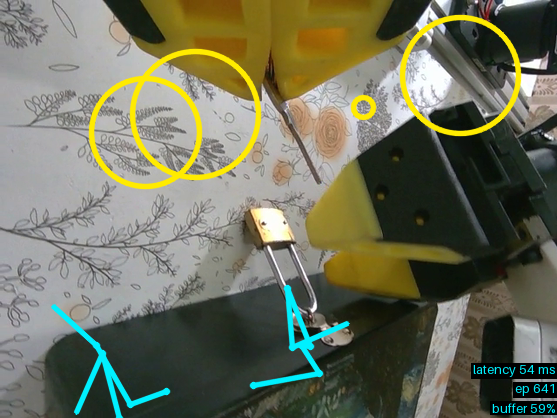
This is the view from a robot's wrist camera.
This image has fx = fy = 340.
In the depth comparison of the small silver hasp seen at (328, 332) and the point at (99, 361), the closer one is the point at (99, 361).
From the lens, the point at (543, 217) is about 13 centimetres away.
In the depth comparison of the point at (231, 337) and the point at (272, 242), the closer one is the point at (231, 337).
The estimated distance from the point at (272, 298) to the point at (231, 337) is 6 centimetres.
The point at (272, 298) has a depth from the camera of 22 centimetres.
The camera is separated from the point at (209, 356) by 15 centimetres.
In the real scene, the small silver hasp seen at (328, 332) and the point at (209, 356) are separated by 6 centimetres, point to point.
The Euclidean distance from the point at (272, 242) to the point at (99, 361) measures 11 centimetres.
